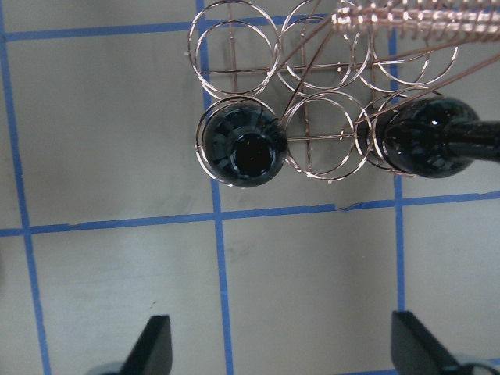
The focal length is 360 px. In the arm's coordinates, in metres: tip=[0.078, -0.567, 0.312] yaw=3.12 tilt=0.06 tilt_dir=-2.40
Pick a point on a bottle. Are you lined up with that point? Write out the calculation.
Bottle: at (245, 148)
Going straight down, the gripper lands at: (251, 220)
Offset right in the picture ≈ -0.013 m
Offset up in the picture ≈ 0.080 m
Picture right, in the arm's axes = (cos(yaw), sin(yaw)) = (cos(3.12), sin(3.12)) = (-1.000, 0.022)
Picture up, in the arm's axes = (-sin(yaw), cos(yaw)) = (-0.022, -1.000)
Move = offset right × picture right + offset up × picture up = -0.013 × (-1.000, 0.022) + 0.080 × (-0.022, -1.000) = (0.011, -0.080) m
Goal = tip + move = (0.078, -0.567) + (0.011, -0.080) = (0.089, -0.647) m
Distance to move = √(0.011² + (-0.080)²) = 0.081 m
Lined up (within 0.02 m)? 0.081 ≥ 0.02, so no
